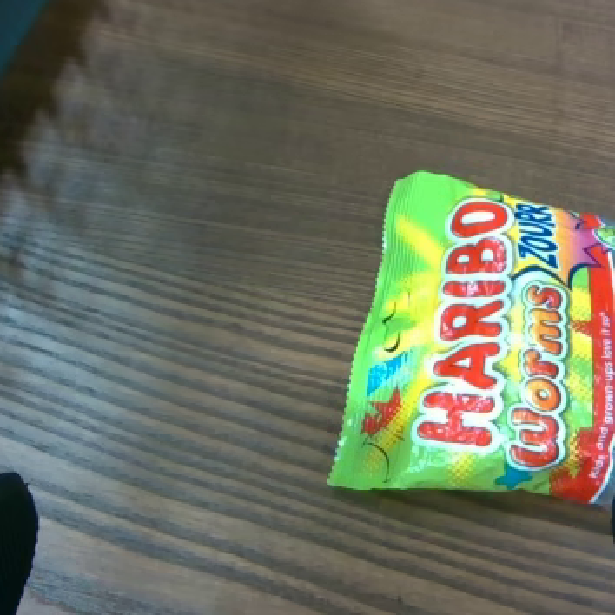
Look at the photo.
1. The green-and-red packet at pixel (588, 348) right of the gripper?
Yep
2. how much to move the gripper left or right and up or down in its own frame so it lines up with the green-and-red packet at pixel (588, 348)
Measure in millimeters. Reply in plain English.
Aligning the claw with the green-and-red packet at pixel (588, 348) in gripper coordinates takes 86 millimeters right and 22 millimeters down.
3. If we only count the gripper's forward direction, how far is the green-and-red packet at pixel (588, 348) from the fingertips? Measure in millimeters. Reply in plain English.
Moving straight along its axis, the tool tip reaches the level of the green-and-red packet at pixel (588, 348) after 89 millimeters.
